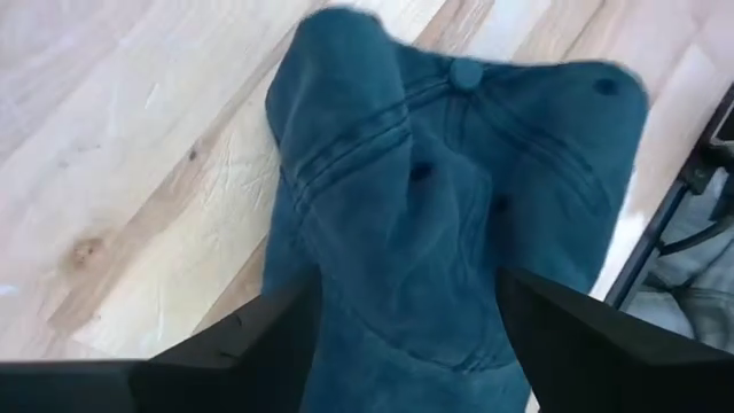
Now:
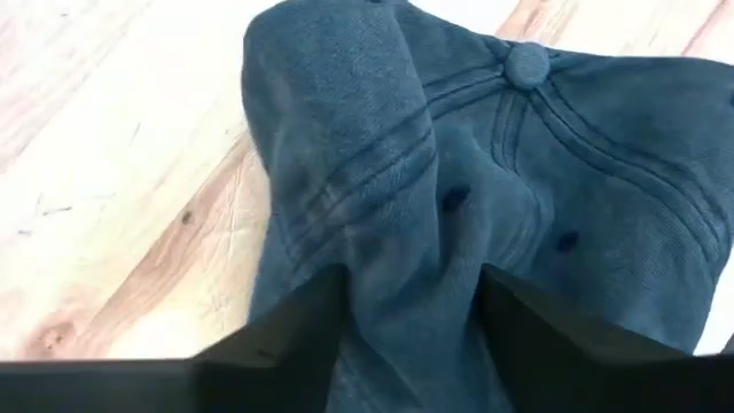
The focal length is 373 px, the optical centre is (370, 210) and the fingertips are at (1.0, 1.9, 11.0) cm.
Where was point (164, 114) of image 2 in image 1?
[175, 75]
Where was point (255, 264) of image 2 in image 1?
[248, 195]
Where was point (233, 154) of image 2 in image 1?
[229, 107]
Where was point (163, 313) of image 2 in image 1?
[173, 233]
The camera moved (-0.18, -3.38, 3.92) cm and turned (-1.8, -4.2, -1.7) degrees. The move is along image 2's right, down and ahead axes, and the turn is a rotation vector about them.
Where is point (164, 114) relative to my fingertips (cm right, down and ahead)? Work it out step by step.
Match in image 1: (175, 75)
Lens distortion: small
With the camera's turn undone = (175, 75) rotated by (1.8, 4.2, 1.7) degrees = (211, 61)
Disparity in y = 61 − 114 = -53 px
Pixels from centre = 61 − 210 = -149 px
Depth = (focal length × move down − pixels from centre × move ahead) ÷ disparity = (373 × (-3.38) − (-149) × 3.92) ÷ (-53) = (-1260.74 − (-584.08)) ÷ (-53) = -676.66 ÷ (-53) = 12.8 cm
Right of the camera = (x − centre x) × depth ÷ focal length = (164 − 370) × 12.8 ÷ 373 = -7.1 cm
Down from the camera = (y − centre y) × depth ÷ focal length = (114 − 210) × 12.8 ÷ 373 = -3.3 cm
Offset = (right, down, depth) − fingertips = (-7.1, -3.3, 12.8) − (1.0, 1.9, 11.0) = (-8.1, -5.2, 1.8) cm
Between the fingers? no
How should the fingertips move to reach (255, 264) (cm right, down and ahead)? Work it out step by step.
Match in image 1: (248, 195)
Lens distortion: small
With the camera's turn undone = (248, 195) rotated by (1.8, 4.2, 1.7) degrees = (278, 181)
Disparity in y = 181 − 264 = -83 px
Pixels from centre = 181 − 210 = -29 px
Depth = (focal length × move down − pixels from centre × move ahead) ÷ disparity = (373 × (-3.38) − (-29) × 3.92) ÷ (-83) = (-1260.74 − (-113.68)) ÷ (-83) = -1147.06 ÷ (-83) = 13.8 cm
Right of the camera = (x − centre x) × depth ÷ focal length = (255 − 370) × 13.8 ÷ 373 = -4.3 cm
Down from the camera = (y − centre y) × depth ÷ focal length = (264 − 210) × 13.8 ÷ 373 = 2.0 cm
Offset = (right, down, depth) − fingertips = (-4.3, 2.0, 13.8) − (1.0, 1.9, 11.0) = (-5.3, 0.1, 2.8) cm
Between the fingers? no
